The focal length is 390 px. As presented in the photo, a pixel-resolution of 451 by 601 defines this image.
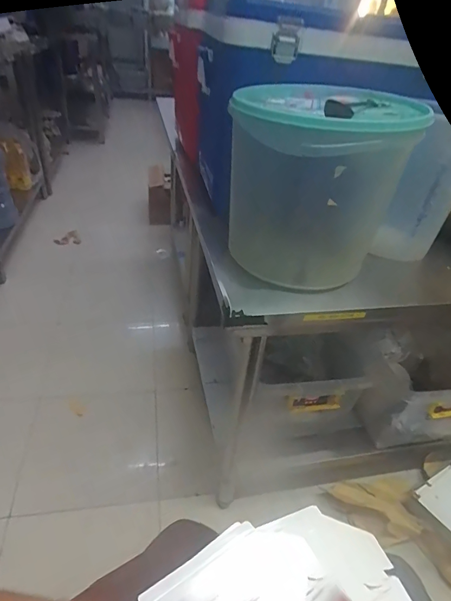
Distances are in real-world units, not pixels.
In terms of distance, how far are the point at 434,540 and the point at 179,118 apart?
148.5 centimetres

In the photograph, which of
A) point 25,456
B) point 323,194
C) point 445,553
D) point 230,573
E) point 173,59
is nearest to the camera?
point 230,573

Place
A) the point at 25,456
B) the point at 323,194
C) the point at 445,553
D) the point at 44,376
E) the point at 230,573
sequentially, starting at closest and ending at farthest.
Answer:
the point at 230,573 → the point at 323,194 → the point at 445,553 → the point at 25,456 → the point at 44,376

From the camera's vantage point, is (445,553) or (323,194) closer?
(323,194)

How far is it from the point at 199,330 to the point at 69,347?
551 millimetres

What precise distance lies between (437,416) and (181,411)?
2.636 ft

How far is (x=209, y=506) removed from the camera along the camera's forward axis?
3.788 feet

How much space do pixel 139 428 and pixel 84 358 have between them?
382 mm

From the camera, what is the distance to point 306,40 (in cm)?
68.4

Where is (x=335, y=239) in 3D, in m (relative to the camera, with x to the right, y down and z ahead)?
(0.184, -0.102, 0.660)

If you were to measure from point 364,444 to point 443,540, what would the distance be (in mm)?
291

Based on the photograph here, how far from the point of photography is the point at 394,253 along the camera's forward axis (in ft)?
2.433

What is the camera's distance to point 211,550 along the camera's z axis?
0.520m

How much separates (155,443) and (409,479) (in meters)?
0.848

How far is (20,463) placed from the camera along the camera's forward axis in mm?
1306

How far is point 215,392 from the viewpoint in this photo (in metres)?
1.258

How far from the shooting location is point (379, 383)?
0.985m

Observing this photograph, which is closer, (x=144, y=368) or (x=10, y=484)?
(x=10, y=484)

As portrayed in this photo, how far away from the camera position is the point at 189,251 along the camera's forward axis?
1.770 m

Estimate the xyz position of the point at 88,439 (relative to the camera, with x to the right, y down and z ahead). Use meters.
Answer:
(-0.479, 0.489, 1.378)

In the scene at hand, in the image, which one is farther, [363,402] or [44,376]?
[44,376]

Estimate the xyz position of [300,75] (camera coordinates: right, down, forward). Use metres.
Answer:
(0.136, -0.412, 0.719)

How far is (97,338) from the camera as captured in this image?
1.597m
